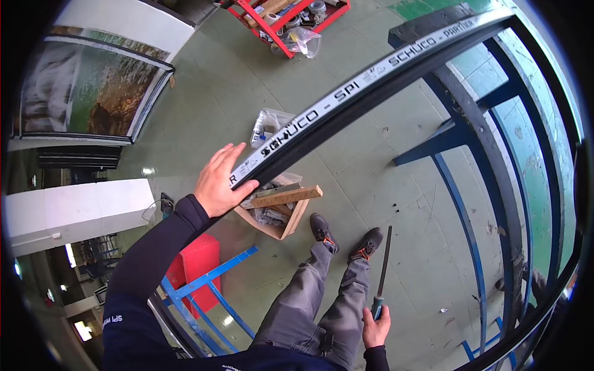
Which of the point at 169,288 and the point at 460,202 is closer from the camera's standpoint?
the point at 460,202

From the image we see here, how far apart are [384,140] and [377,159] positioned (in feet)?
0.389

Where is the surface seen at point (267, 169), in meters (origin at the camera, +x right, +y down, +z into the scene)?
(-0.060, -0.034, 0.374)

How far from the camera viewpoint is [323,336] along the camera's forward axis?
1.496 ft

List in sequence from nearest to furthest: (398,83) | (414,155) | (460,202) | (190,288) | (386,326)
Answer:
(398,83) → (386,326) → (460,202) → (414,155) → (190,288)

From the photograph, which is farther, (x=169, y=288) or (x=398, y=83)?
(x=169, y=288)

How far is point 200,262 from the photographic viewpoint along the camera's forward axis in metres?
1.248

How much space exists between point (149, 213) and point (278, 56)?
2.260m

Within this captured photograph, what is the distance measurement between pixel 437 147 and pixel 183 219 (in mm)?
647

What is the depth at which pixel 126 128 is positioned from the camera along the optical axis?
209.9 cm

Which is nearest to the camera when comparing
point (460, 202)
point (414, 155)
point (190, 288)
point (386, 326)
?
point (386, 326)

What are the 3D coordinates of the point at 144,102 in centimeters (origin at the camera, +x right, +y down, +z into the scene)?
(-225.3, -124.0, 189.5)

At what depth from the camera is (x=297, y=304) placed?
57.6 centimetres

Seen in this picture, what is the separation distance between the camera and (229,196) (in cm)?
32.9

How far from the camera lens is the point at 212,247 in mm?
1431

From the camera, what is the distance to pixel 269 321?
1.677 ft

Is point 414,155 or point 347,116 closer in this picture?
point 347,116

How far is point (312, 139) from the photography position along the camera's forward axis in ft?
1.096

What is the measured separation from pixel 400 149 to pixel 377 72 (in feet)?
2.942

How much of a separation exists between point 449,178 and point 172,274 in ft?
7.818

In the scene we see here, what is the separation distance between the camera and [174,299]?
669 millimetres

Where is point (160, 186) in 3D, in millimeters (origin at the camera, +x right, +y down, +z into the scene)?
(-1625, -10, 1830)

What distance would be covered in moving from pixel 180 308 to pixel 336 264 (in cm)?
100.7
